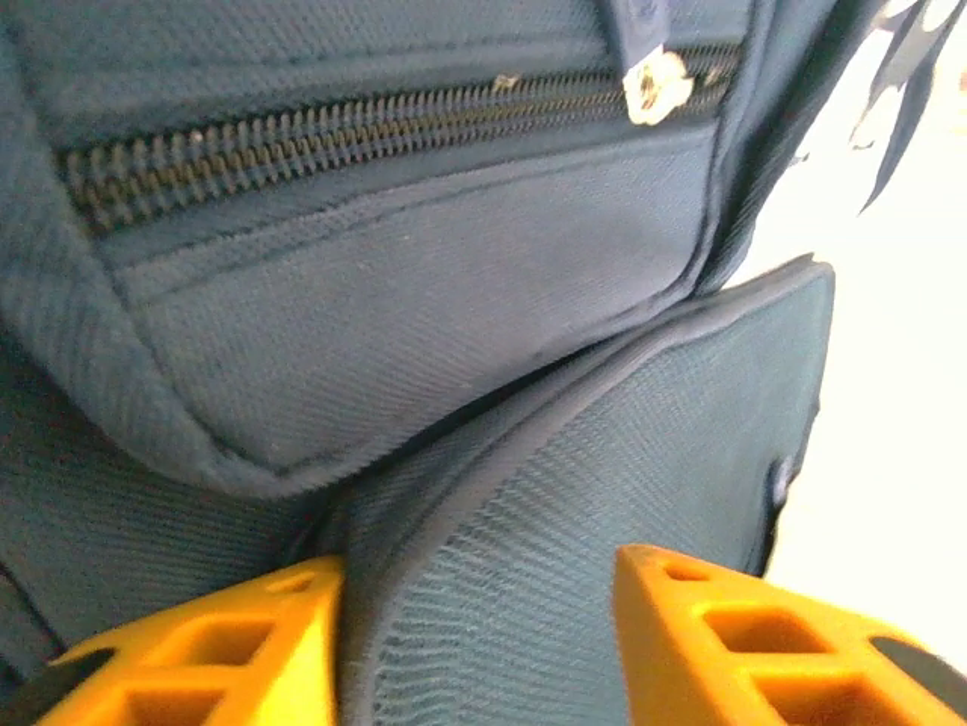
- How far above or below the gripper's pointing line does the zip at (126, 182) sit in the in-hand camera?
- Up by 63 mm
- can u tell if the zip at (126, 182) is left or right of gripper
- Left
